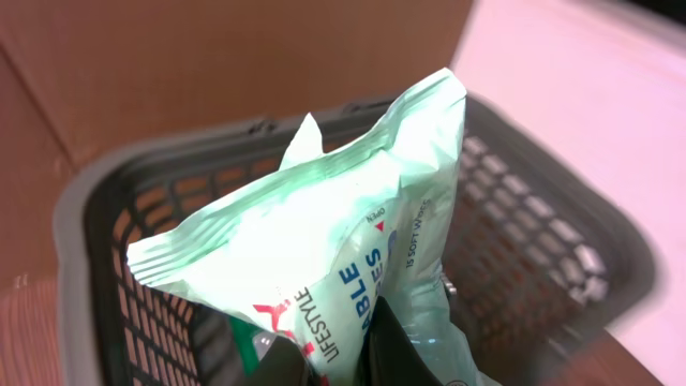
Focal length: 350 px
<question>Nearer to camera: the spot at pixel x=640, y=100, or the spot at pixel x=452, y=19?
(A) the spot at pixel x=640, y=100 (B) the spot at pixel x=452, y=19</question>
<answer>(A) the spot at pixel x=640, y=100</answer>
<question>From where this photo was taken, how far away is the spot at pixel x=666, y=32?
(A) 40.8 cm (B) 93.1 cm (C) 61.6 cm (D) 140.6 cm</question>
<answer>(A) 40.8 cm</answer>
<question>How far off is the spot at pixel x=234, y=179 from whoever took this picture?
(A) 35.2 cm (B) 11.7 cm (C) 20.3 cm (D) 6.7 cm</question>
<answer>(A) 35.2 cm</answer>
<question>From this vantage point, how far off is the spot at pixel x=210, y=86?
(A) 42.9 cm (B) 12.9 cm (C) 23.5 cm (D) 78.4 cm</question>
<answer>(A) 42.9 cm</answer>
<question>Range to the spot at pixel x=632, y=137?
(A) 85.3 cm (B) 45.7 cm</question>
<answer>(B) 45.7 cm</answer>
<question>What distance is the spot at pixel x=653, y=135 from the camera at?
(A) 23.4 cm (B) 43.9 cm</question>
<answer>(B) 43.9 cm</answer>
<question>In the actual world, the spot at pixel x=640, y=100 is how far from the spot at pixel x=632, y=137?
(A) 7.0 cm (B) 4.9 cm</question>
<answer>(B) 4.9 cm</answer>
